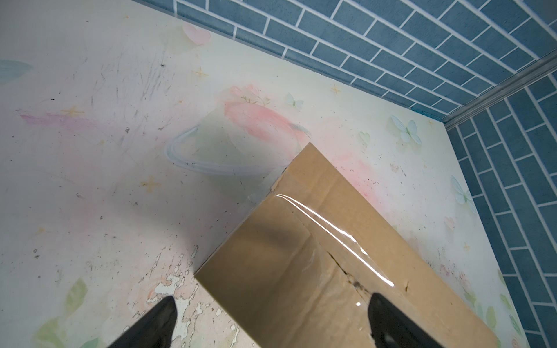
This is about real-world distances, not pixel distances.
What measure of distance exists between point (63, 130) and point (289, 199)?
31.7 centimetres

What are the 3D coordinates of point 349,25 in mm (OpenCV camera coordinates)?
(176, -345, 438)

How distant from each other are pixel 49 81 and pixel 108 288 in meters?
0.28

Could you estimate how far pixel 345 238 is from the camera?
5.84 inches

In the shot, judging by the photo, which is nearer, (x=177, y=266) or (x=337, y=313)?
(x=337, y=313)

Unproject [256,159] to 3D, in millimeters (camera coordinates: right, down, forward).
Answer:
(-26, -50, 347)

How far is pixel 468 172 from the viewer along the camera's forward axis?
0.65 metres

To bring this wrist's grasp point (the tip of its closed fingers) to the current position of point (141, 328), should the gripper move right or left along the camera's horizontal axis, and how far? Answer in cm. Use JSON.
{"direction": "left", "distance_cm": 4.7}

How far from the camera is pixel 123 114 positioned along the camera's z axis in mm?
290

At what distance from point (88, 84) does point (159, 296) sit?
0.30 m

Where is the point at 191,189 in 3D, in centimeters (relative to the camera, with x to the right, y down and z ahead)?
(-11.8, -0.1, 29.0)

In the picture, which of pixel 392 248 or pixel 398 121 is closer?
pixel 392 248

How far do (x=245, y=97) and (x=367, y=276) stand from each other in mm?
355

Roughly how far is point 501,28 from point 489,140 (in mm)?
304

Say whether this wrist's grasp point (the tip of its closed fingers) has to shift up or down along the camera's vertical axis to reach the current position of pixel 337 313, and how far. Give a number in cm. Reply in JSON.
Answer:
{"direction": "down", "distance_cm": 2.4}

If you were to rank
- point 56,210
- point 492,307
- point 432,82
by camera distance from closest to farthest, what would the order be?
point 56,210 < point 492,307 < point 432,82

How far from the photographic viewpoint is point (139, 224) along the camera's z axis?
0.826 feet

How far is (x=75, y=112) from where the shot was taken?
0.881 ft

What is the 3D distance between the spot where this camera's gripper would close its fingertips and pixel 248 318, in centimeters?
2.8

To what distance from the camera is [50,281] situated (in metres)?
0.20

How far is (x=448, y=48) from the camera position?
0.49 metres

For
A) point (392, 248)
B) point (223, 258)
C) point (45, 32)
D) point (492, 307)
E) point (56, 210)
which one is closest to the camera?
point (223, 258)

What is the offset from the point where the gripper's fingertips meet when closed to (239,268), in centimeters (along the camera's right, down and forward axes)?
(-1.8, -0.7, 2.3)

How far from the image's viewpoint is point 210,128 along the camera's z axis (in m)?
0.34

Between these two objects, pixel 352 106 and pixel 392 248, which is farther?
pixel 352 106

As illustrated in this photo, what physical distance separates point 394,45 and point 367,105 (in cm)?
13.3

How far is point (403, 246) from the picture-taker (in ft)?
0.56
